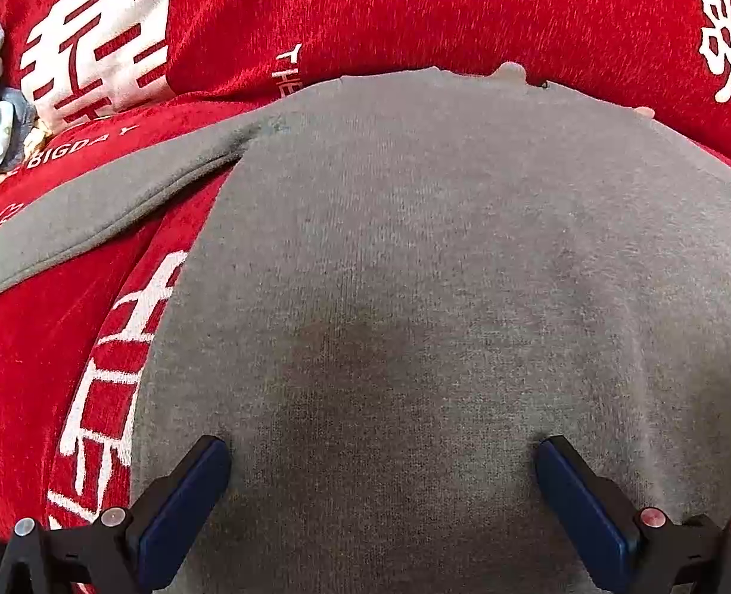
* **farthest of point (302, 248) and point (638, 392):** point (302, 248)
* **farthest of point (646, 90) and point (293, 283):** point (646, 90)
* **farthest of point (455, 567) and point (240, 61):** point (240, 61)
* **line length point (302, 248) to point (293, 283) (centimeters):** 2.0
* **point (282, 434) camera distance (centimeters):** 10.9
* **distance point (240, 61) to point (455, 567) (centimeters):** 44.9
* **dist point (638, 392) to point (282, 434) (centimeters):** 12.7
